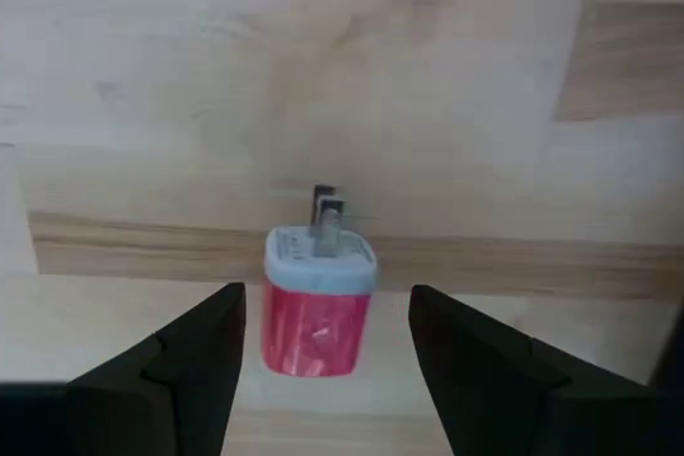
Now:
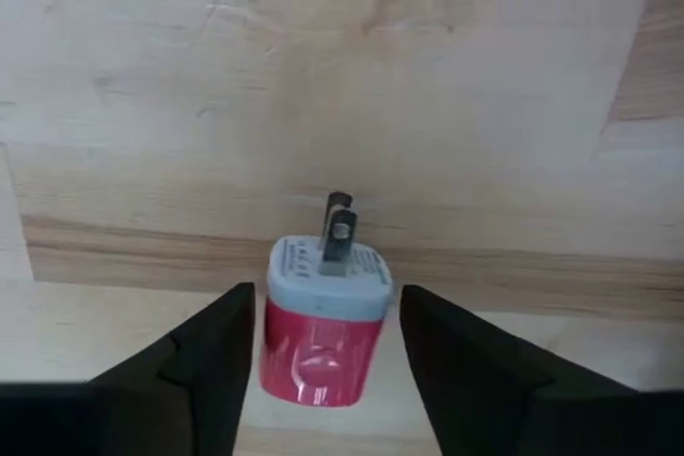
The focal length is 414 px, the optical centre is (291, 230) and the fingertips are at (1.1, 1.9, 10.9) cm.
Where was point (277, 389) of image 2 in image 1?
[277, 364]
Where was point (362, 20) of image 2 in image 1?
[338, 34]
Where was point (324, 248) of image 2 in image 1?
[315, 234]
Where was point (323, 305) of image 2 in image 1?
[318, 283]
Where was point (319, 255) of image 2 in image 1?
[311, 241]
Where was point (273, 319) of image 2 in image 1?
[273, 298]
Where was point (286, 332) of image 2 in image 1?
[284, 309]
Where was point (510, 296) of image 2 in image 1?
[479, 278]
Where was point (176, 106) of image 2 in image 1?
[172, 110]
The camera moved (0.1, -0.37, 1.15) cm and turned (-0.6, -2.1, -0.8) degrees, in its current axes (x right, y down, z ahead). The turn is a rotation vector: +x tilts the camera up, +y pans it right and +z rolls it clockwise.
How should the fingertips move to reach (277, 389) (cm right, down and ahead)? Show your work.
Match in image 1: (277, 364)
Lens distortion: small
Corrected for the turn = (277, 364) rotated by (0.6, 2.1, 0.8) degrees = (290, 359)
Disparity in y = 359 - 389 = -30 px
Pixels from centre = 359 - 230 = 129 px
Depth = (focal length · move down - pixels from centre · move ahead) / disparity = (414 · (-0.37) - 129 · 1.15) / (-30) = (-153.18 - 148.35) / (-30) = -301.53 / (-30) = 10.1 cm
Right of the camera = (x - centre x) · depth / focal length = (277 - 291) · 10.1 / 414 = -0.3 cm
Down from the camera = (y - centre y) · depth / focal length = (389 - 230) · 10.1 / 414 = 3.9 cm
From the fingertips = (right, down, depth) - fingertips = (-0.3, 3.9, 10.1) - (1.1, 1.9, 10.9) = (-1.4, 2.0, -0.8) cm
If I closed now, would that point be between the fingertips? maybe
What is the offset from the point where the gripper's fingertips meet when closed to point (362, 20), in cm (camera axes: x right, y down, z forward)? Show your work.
Match in image 1: (338, 34)
Lens distortion: small
Corrected for the turn = (338, 34) rotated by (0.6, 2.1, 0.8) degrees = (357, 28)
Disparity in y = 28 - 20 = 8 px, too small to triangulate
Depth ≈ 9.1 cm
Right of the camera = (x - centre x) · depth / focal length = (362 - 291) · 9.1 / 414 = 1.6 cm
Down from the camera = (y - centre y) · depth / focal length = (20 - 230) · 9.1 / 414 = -4.6 cm
From the fingertips = (right, down, depth) - fingertips = (1.6, -4.6, 9.1) - (1.1, 1.9, 10.9) = (0.5, -6.5, -1.8) cm
If I closed now, would that point be between the fingertips? no
